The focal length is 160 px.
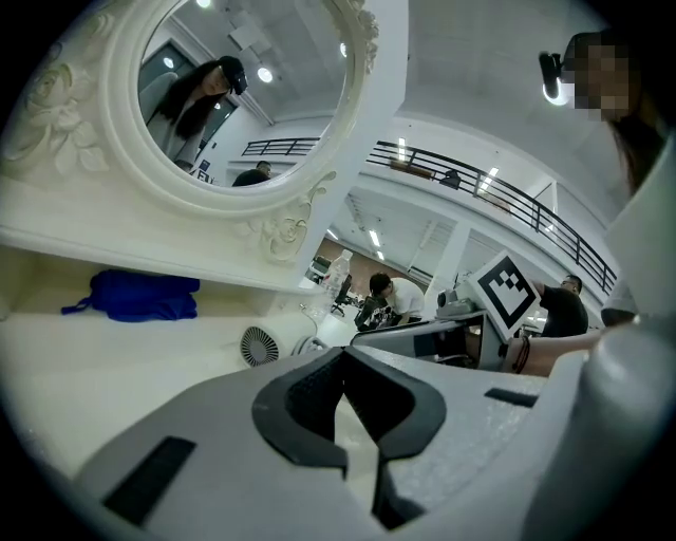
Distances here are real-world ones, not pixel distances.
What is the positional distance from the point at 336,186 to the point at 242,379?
55.3cm

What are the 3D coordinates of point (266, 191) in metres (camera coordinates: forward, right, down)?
(0.289, -0.148, -0.157)

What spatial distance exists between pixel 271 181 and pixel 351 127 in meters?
0.303

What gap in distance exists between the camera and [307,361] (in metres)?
0.083

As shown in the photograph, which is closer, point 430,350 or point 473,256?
point 430,350

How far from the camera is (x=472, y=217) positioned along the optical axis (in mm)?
1956

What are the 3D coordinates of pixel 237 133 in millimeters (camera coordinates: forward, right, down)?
(3629, -3261, -4302)

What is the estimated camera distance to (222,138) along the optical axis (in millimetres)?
3362

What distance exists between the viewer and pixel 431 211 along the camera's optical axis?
87.59 inches

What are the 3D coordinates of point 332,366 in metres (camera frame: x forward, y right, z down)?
(0.086, -0.005, 0.058)

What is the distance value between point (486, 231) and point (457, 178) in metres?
1.219

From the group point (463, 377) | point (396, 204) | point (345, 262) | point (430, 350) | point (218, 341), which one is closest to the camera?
point (463, 377)

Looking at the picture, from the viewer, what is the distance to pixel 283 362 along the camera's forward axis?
0.080m

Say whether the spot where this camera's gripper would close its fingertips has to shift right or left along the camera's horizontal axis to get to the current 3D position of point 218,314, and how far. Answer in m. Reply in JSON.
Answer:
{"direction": "left", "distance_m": 0.218}

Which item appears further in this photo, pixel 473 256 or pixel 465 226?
pixel 473 256

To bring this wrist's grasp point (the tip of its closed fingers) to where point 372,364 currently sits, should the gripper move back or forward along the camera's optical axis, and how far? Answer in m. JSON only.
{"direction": "back", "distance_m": 0.031}

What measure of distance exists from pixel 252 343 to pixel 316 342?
0.085 metres

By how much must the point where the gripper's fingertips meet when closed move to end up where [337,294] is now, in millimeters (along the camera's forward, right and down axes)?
(389, -16, 27)

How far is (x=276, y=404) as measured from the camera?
0.046m

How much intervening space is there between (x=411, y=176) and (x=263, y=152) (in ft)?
13.758

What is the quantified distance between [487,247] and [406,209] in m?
1.670

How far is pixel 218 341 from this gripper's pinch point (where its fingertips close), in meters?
0.197

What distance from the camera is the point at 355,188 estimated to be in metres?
2.826

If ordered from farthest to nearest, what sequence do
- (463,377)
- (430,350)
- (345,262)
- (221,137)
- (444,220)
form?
(221,137) > (444,220) > (345,262) > (430,350) > (463,377)

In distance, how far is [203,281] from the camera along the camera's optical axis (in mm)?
230

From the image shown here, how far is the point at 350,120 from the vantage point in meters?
0.376
